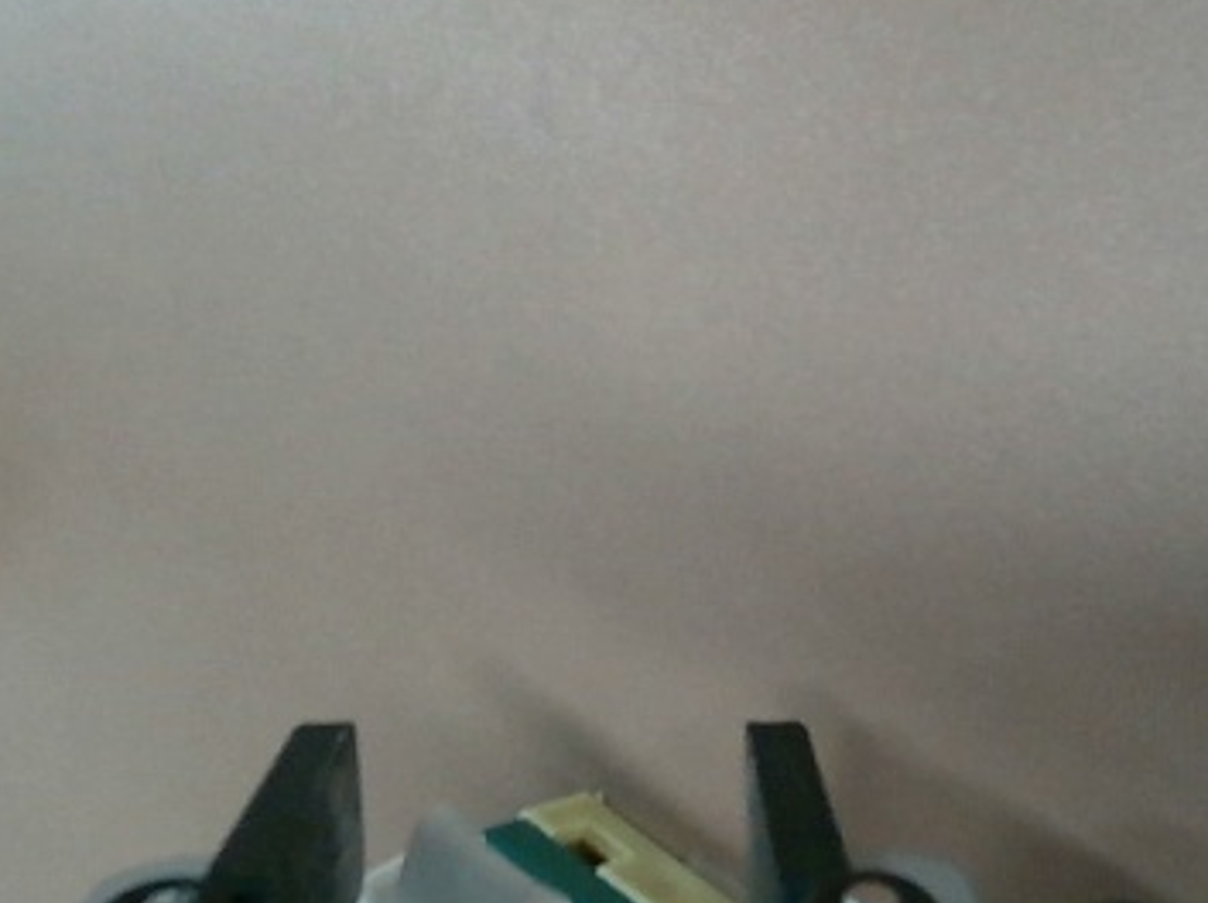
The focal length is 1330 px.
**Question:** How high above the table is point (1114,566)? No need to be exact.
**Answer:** Its height is 0 in.

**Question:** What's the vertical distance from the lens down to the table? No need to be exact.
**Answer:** It's 7 in up.

